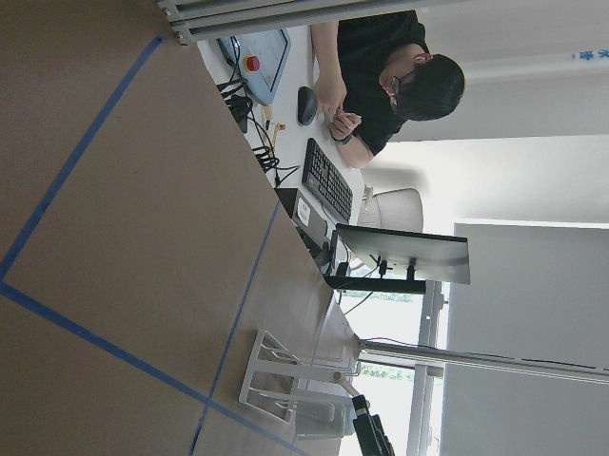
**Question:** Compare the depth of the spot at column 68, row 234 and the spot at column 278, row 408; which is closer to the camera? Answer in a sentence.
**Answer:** The spot at column 68, row 234 is nearer.

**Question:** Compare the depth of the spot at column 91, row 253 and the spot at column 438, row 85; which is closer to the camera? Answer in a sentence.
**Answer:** The spot at column 91, row 253 is nearer.

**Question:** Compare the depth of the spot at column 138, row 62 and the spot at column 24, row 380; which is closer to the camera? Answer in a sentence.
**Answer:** The spot at column 24, row 380 is nearer.

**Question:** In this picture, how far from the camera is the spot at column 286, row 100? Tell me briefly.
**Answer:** Maybe 1.139 meters.

